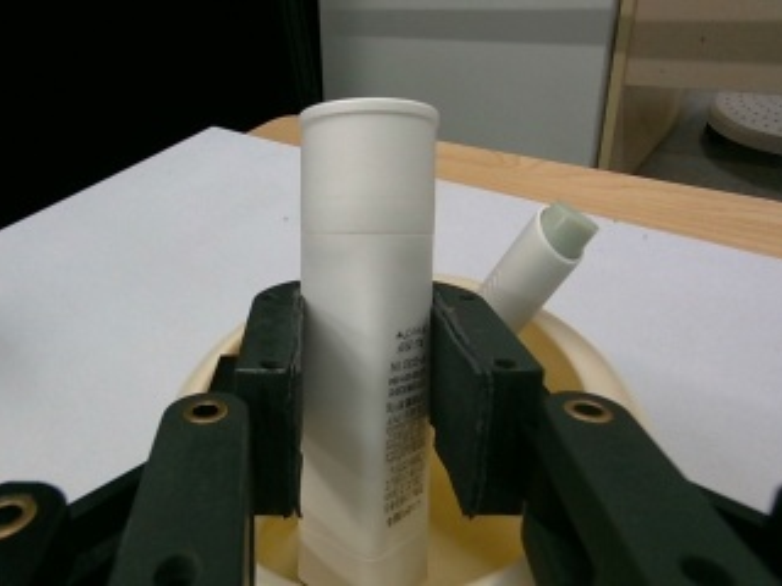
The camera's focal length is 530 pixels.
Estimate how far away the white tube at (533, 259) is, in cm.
10.4
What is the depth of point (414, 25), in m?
1.444
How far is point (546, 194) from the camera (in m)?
0.382
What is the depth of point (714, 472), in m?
0.182
